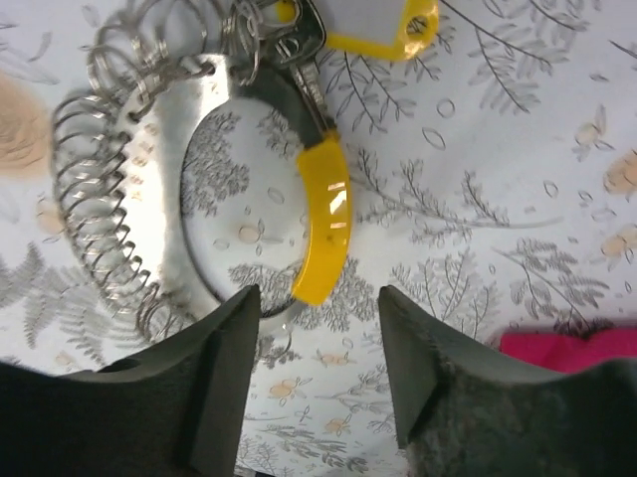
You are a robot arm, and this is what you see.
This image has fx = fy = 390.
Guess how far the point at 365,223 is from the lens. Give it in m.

0.163 m

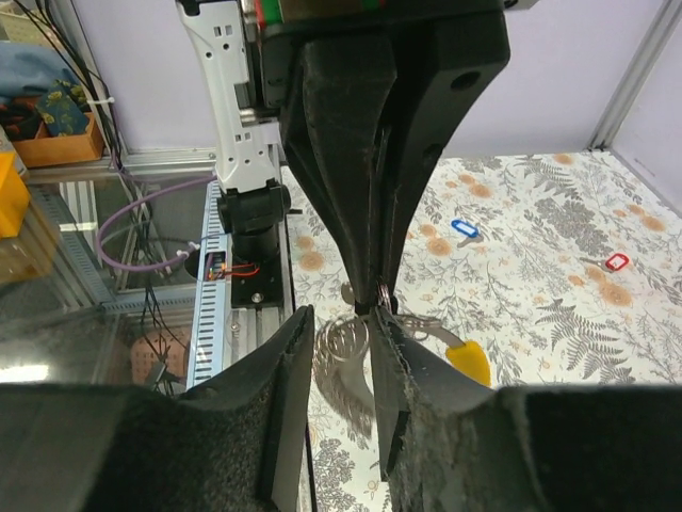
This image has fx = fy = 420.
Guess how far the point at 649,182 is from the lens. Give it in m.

0.820 m

